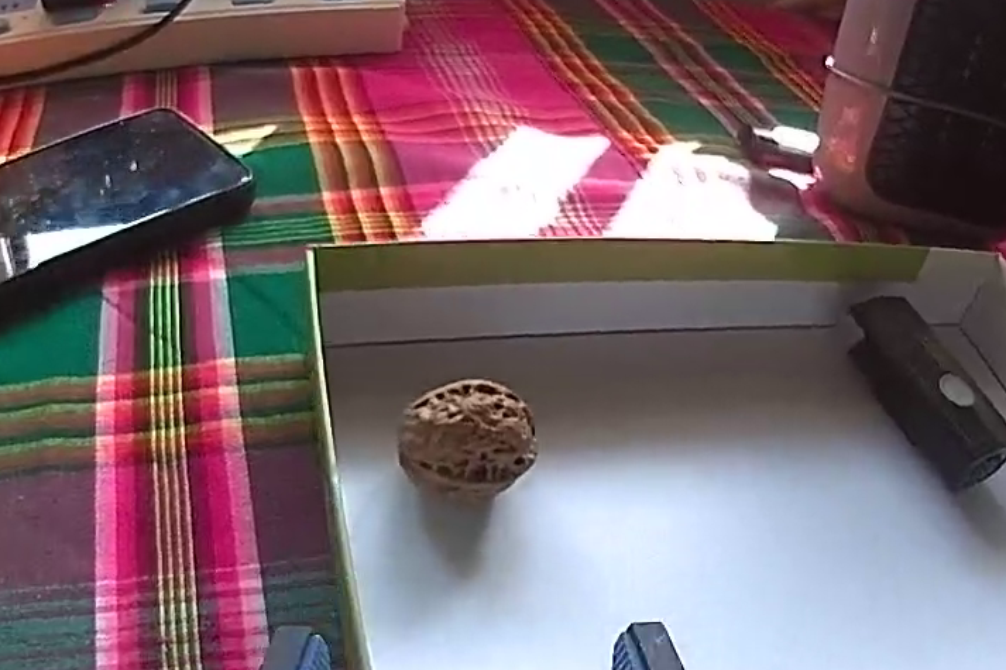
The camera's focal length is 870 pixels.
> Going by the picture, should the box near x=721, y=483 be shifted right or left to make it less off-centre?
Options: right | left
left
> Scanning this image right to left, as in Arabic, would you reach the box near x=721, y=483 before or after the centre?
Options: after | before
before
